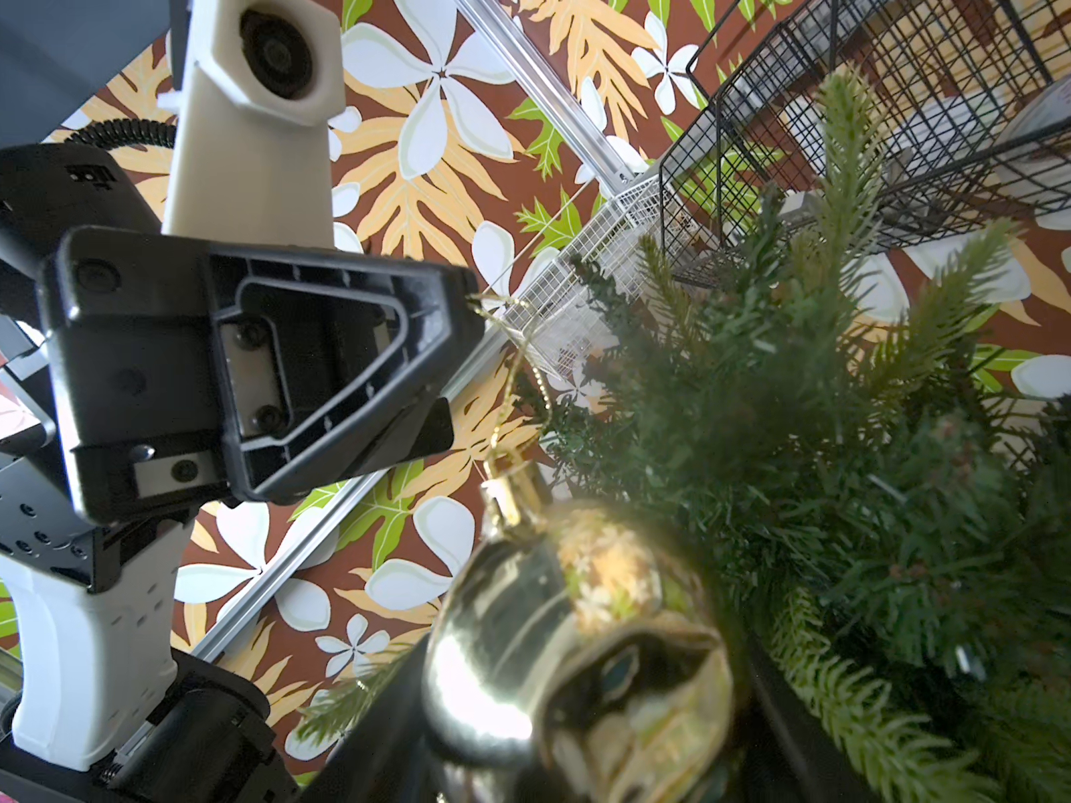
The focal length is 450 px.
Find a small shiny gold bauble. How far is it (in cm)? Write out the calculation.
Pixel: (583, 687)
Opposite edges: (441, 611), (734, 716)
Span in the image = √((734 - 441)² + (716 - 611)²) = 311 px
Actual span ≈ 4.6 cm
Distance = focal length × actual span / span in the image = 450 × 4.6 / 311 = 6.7 cm
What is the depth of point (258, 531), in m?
0.640
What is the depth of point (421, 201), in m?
0.654
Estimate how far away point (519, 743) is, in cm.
6.1
